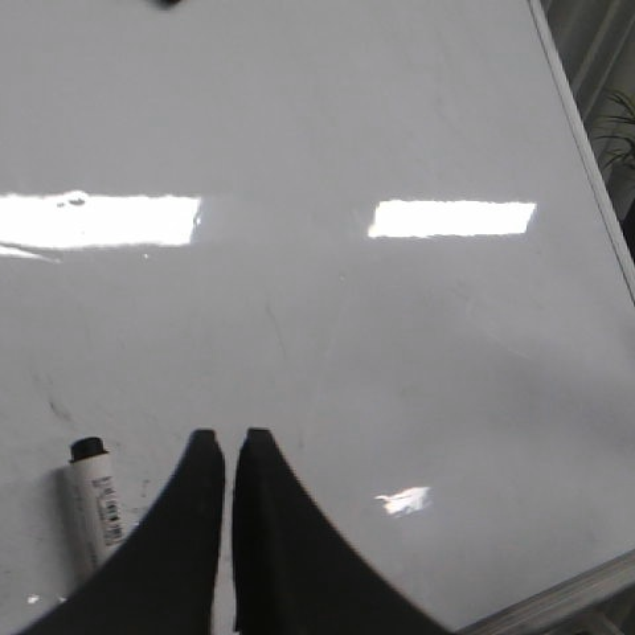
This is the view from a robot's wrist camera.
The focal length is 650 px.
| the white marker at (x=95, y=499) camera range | 10.1 inches. |
